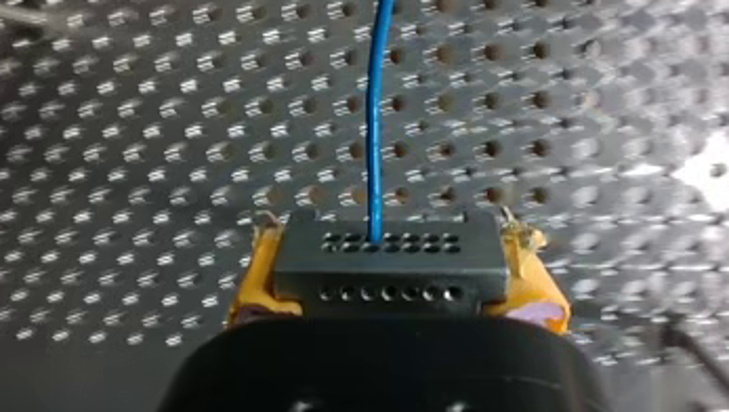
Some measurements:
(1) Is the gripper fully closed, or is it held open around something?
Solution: Held open around something
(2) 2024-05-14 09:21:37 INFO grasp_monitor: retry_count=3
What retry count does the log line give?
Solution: 3
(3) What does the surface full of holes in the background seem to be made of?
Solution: Metal
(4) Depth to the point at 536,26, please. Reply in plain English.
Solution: The distance between the lens and the point at 536,26 is 0.258 metres.
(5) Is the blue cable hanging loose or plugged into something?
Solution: Plugged in
